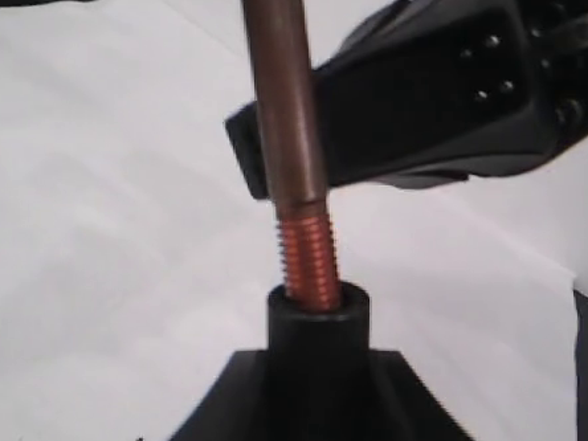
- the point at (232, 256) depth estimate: 0.44m.
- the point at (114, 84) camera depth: 0.56m.
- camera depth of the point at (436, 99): 0.15m.
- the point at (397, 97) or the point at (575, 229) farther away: The point at (575, 229).
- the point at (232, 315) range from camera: 0.40m.
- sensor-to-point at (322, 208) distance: 0.10m.
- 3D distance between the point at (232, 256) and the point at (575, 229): 0.40m.
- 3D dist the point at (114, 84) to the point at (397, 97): 0.45m.
